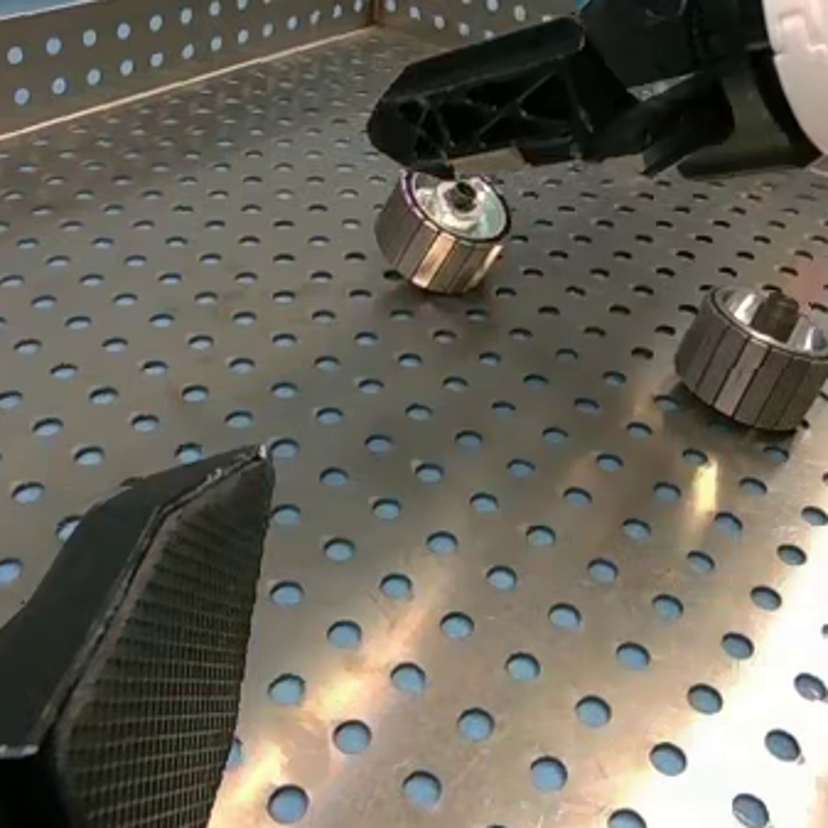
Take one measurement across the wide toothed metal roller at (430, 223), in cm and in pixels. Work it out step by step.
Real span ≈ 3.8 cm
Opposite edges: (386, 201), (498, 257)
Apparent span = √((498 - 386)² + (257 - 201)²) = 125 px
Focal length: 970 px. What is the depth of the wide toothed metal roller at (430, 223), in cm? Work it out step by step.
Distance = focal length × real span / apparent span = 970 × 3.8 / 125 = 29.5 cm
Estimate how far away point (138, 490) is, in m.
0.088
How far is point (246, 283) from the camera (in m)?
0.300
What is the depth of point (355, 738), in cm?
18.0
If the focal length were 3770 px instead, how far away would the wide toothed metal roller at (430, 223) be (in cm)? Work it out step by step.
Distance = focal length × real span / apparent span = 3770 × 3.8 / 125 = 114.6 cm
